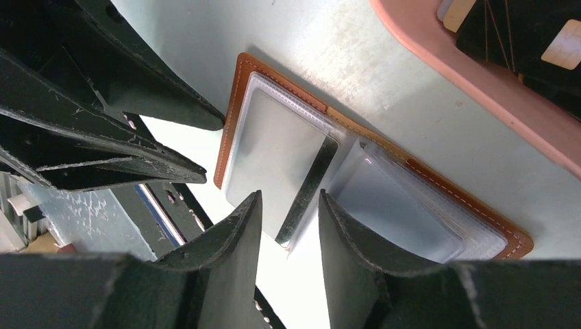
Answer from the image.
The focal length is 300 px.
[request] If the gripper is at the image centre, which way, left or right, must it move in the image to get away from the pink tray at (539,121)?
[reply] left
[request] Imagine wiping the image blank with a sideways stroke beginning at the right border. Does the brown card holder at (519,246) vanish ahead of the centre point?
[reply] yes
